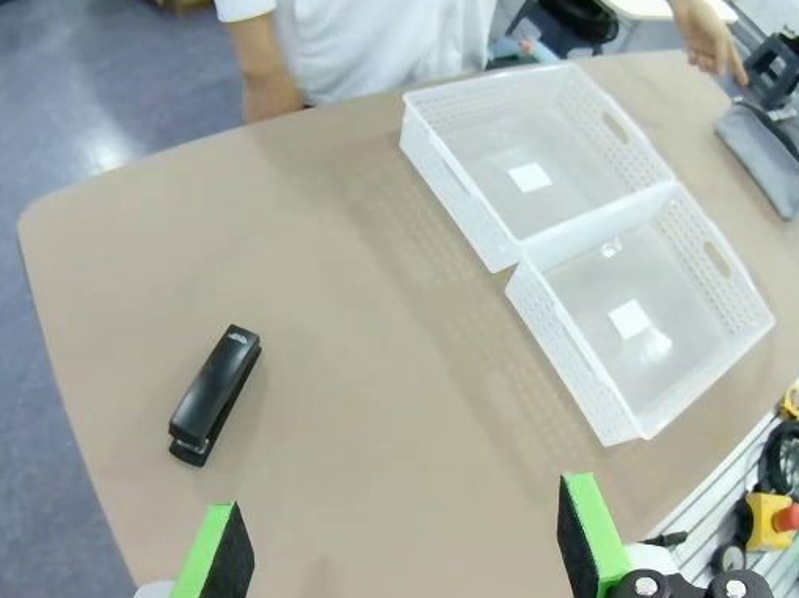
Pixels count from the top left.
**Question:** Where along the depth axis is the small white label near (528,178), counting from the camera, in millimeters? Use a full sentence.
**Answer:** The small white label near (528,178) sits 651 mm from the camera.

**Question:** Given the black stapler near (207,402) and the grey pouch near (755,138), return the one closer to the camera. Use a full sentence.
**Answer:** Comparing how far the black stapler near (207,402) and the grey pouch near (755,138) are from the camera, the nearer is the black stapler.

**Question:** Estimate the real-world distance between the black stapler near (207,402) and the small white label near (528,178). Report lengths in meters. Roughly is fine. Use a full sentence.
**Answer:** The estimated distance from the small white label near (528,178) to the black stapler near (207,402) is 0.47 m.

